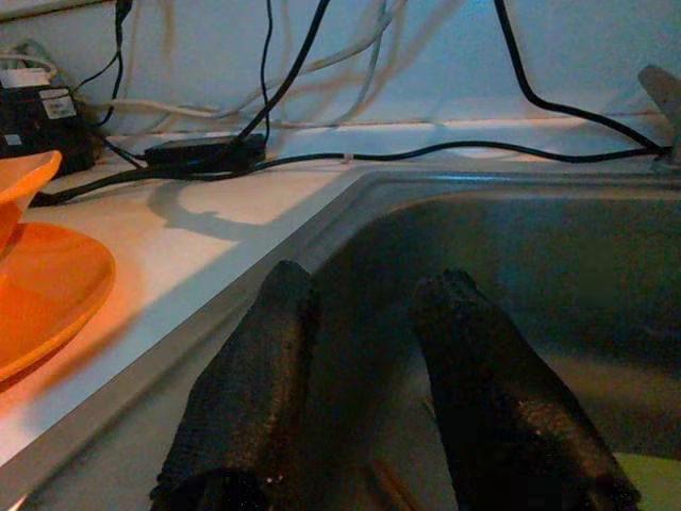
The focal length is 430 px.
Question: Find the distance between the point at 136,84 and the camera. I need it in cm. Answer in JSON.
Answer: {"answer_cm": 51.5}

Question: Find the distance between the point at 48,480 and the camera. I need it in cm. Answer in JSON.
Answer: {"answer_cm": 11.7}

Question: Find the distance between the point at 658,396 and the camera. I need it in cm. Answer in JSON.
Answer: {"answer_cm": 30.7}

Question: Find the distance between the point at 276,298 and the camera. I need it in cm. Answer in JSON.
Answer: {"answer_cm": 8.3}

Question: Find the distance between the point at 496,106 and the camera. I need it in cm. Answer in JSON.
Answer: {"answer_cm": 38.1}

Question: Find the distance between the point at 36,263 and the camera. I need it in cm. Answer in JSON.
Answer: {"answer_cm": 23.5}

